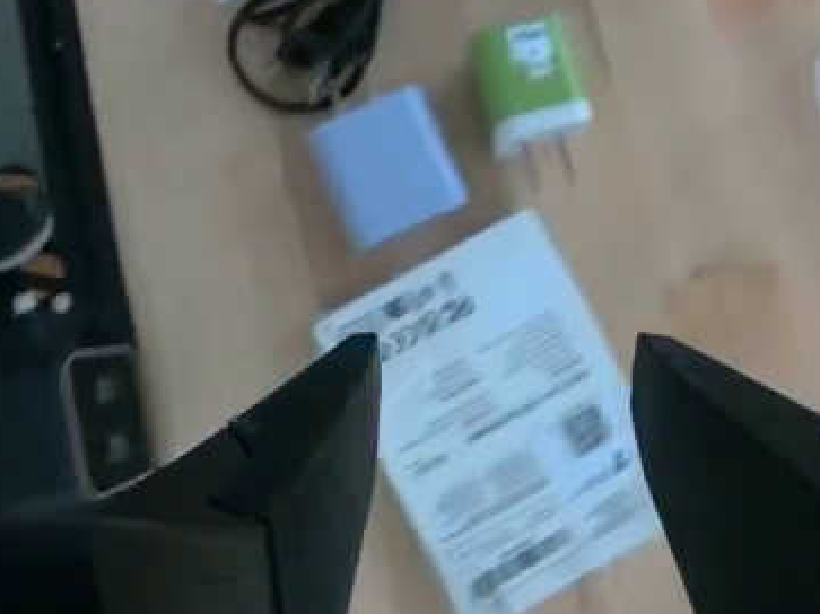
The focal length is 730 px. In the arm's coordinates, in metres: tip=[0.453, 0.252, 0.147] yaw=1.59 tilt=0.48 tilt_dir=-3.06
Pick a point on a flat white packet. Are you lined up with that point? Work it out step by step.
Flat white packet: pixel (489, 407)
Going straight down, the gripper lands at: (498, 357)
Offset right in the picture ≈ -0.002 m
Offset up in the picture ≈ -0.015 m
Picture right, in the arm's axes = (cos(yaw), sin(yaw)) = (cos(1.59), sin(1.59)) = (-0.019, 1.000)
Picture up, in the arm's axes = (-sin(yaw), cos(yaw)) = (-1.000, -0.019)
Move = offset right · picture right + offset up · picture up = -0.002 · (-0.019, 1.000) + (-0.015) · (-1.000, -0.019) = (0.015, -0.002) m
New position = tip + move = (0.453, 0.252) + (0.015, -0.002) = (0.468, 0.250) m
Length of the move = √(0.015² + (-0.002)²) = 0.015 m
Lined up (within 0.02 m)? 0.015 < 0.02, so yes
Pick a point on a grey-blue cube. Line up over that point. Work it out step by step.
Grey-blue cube: pixel (387, 161)
Going straight down, the gripper lands at: (498, 357)
Offset right in the picture ≈ -0.035 m
Offset up in the picture ≈ 0.062 m
Picture right, in the arm's axes = (cos(yaw), sin(yaw)) = (cos(1.59), sin(1.59)) = (-0.019, 1.000)
Picture up, in the arm's axes = (-sin(yaw), cos(yaw)) = (-1.000, -0.019)
Move = offset right · picture right + offset up · picture up = -0.035 · (-0.019, 1.000) + 0.062 · (-1.000, -0.019) = (-0.061, -0.036) m
New position = tip + move = (0.453, 0.252) + (-0.061, -0.036) = (0.392, 0.216) m
Length of the move = √((-0.061)² + (-0.036)²) = 0.071 m
Already lined up (within 0.02 m)? 0.071 ≥ 0.02, so no
